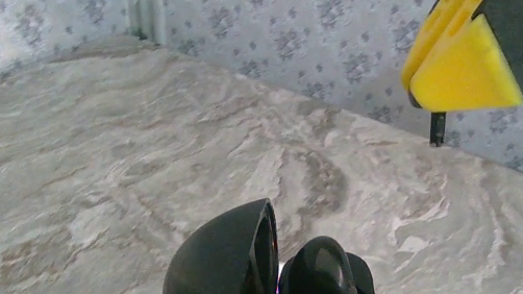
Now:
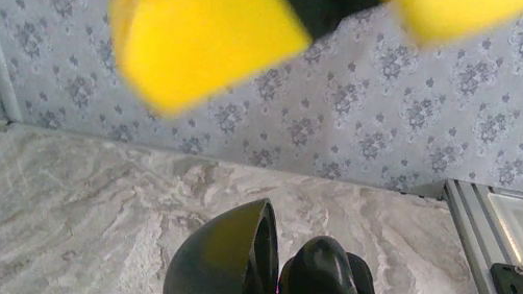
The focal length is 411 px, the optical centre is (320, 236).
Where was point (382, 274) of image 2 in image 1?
[498, 249]
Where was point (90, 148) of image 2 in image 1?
[223, 76]
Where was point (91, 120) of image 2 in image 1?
[225, 53]
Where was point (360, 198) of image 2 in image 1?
[481, 170]
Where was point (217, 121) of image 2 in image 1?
[344, 70]
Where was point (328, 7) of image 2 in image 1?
moved
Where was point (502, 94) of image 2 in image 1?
out of view
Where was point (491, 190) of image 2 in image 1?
out of view
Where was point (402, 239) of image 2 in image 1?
out of view
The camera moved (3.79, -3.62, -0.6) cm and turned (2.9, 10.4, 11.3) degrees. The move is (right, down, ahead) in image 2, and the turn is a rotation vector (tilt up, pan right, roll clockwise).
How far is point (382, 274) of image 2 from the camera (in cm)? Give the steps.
Same point in image 1: (498, 249)
Lens distortion: small
Corrected for the turn = (498, 249) rotated by (-2.9, -10.4, -11.3) degrees = (417, 242)
Disparity in x = 417 - 382 = 35 px
Pixels from centre = 417 - 320 = 97 px
Depth = (focal length · move right - pixels from centre · move ahead) / disparity = (411 · 3.79 - 97 · (-0.6)) / 35 = (1557.69 - (-58.2)) / 35 = 1615.89 / 35 = 46.2 cm
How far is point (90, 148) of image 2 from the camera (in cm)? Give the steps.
Same point in image 1: (223, 76)
Lens distortion: small
Corrected for the turn = (223, 76) rotated by (-2.9, -10.4, -11.3) degrees = (113, 120)
Disparity in y = 120 - 148 = -28 px
Pixels from centre = 120 - 236 = -116 px
Depth = (focal length · move down - pixels from centre · move ahead) / disparity = (411 · (-3.62) - (-116) · (-0.6)) / (-28) = (-1487.82 - 69.6) / (-28) = -1557.42 / (-28) = 55.6 cm
